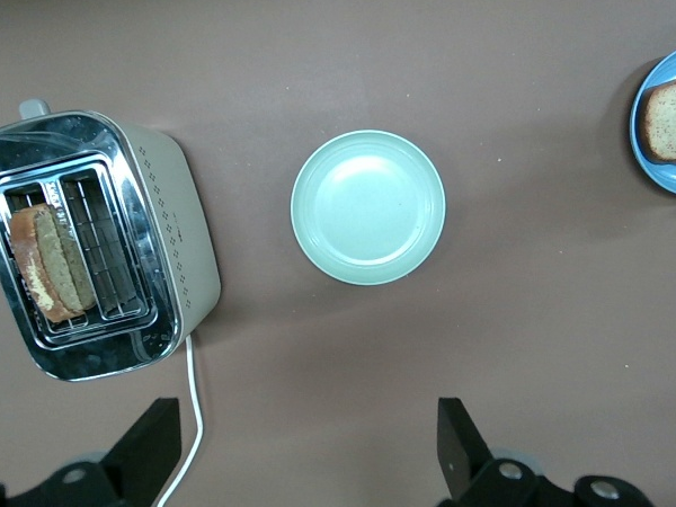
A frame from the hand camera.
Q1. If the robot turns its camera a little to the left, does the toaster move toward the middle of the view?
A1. yes

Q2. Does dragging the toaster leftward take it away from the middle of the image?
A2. yes

